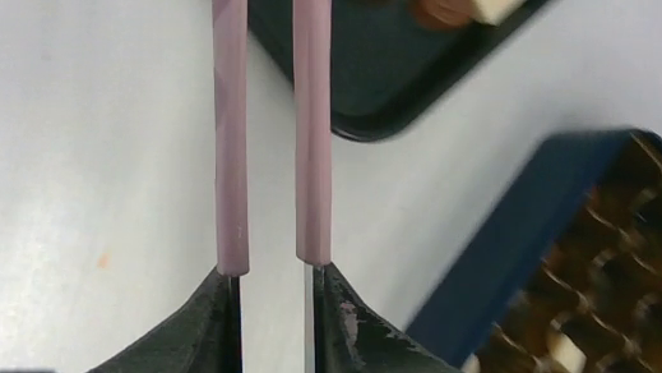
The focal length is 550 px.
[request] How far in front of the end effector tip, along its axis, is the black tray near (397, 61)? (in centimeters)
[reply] 17.7 centimeters
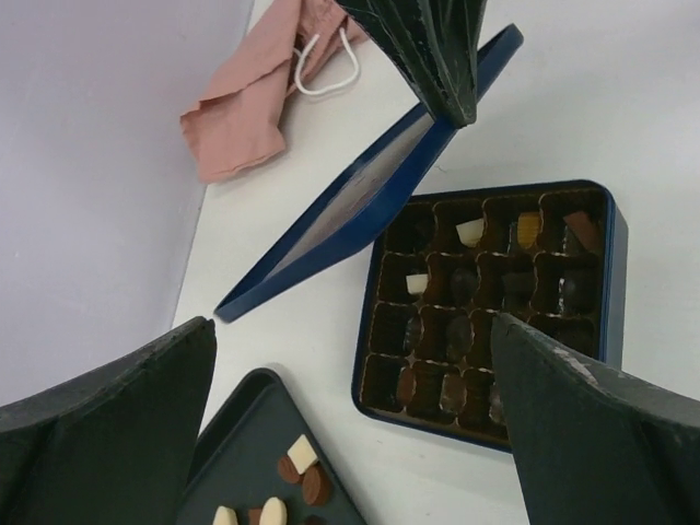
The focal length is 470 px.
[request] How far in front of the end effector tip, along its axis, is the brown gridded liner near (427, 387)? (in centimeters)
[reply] 7.9 centimeters
